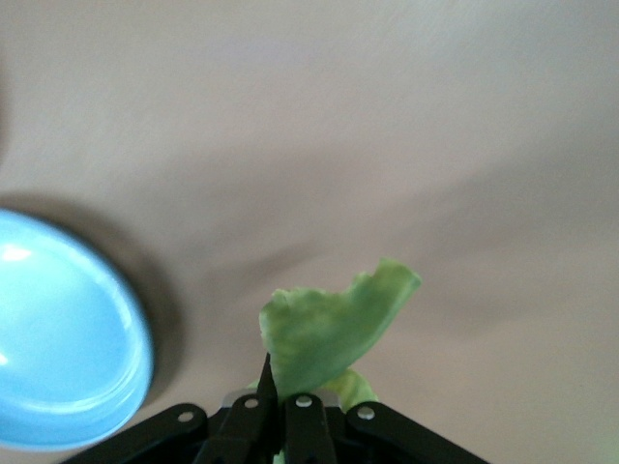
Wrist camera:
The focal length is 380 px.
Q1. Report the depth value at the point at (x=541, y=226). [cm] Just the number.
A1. 24.7

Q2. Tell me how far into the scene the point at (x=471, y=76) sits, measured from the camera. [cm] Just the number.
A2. 21.7

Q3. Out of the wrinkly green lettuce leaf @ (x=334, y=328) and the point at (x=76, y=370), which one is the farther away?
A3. point at (x=76, y=370)

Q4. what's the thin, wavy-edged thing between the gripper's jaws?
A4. a piece of leaf, probably lettuce

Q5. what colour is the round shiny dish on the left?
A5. it's light blue.

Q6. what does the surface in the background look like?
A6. a plain, pale greyish-beige surface with soft shadows

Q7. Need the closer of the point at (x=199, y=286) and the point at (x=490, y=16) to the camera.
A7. point at (x=490, y=16)

